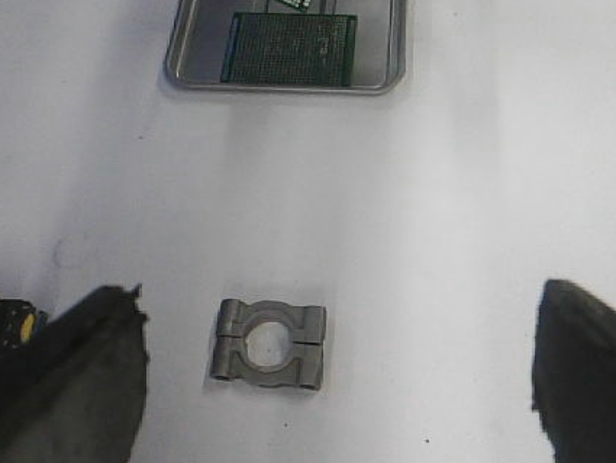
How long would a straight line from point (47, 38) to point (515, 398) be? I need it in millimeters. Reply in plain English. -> The distance separating point (47, 38) and point (515, 398) is roughly 324 millimetres.
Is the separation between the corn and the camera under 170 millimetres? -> I'd need a view that shows the corn, and this one doesn't.
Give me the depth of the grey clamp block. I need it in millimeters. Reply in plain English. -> The grey clamp block has a depth from the camera of 345 millimetres.
